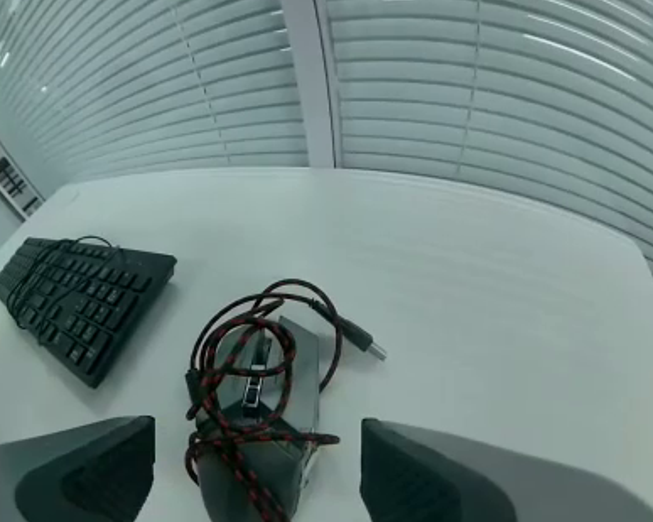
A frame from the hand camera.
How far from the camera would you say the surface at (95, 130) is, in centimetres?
41.2 cm
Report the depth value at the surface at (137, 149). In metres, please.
0.443 m
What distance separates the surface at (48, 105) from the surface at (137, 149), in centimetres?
32.9 cm
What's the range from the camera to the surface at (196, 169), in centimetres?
44.4 cm
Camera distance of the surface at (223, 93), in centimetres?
34.4 cm
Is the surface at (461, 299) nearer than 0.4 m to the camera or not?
Yep
